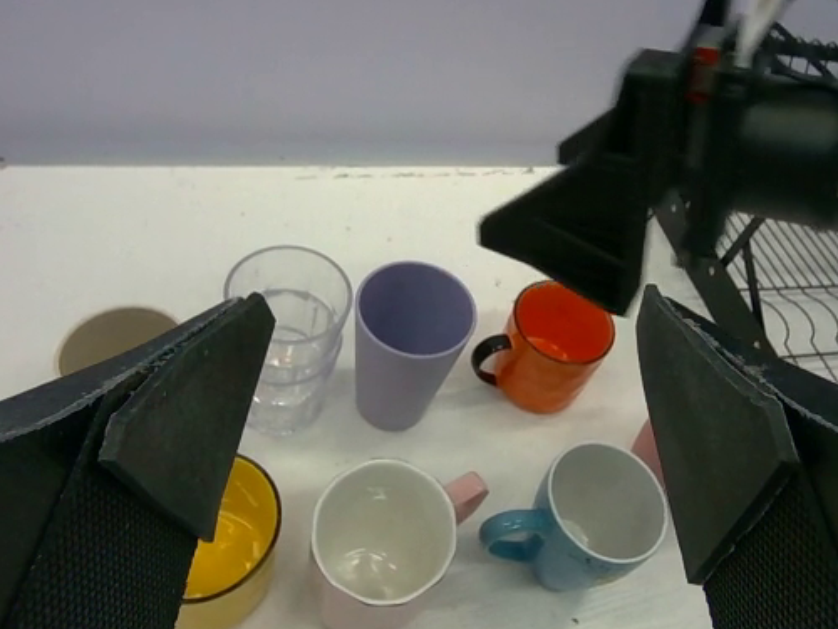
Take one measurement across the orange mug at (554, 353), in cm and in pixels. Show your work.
True size ~ 8.2 cm
Endpoints: (508, 320), (589, 379)
Size in the image = sqrt((589 - 508)**2 + (379 - 320)**2) = 100 px
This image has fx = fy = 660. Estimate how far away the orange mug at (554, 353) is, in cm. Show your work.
Distance = focal length * true size / size in the image = 660 * 8.2 / 100 = 54.1 cm
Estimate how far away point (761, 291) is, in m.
0.734
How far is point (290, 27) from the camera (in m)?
0.645
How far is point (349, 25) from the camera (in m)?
0.660
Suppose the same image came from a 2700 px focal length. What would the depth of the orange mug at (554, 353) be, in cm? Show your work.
Distance = focal length * true size / size in the image = 2700 * 8.2 / 100 = 221.4 cm
